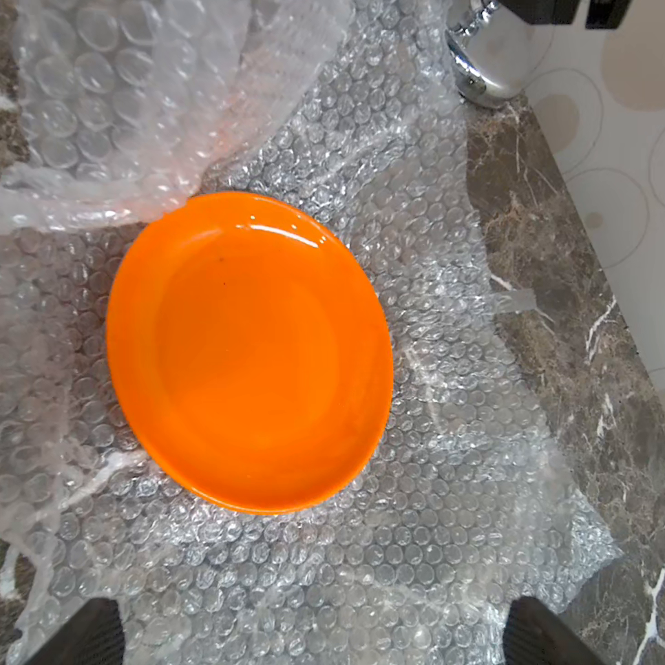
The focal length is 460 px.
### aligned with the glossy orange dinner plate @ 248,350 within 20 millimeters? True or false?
false

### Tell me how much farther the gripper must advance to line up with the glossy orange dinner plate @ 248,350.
approx. 0.155 meters

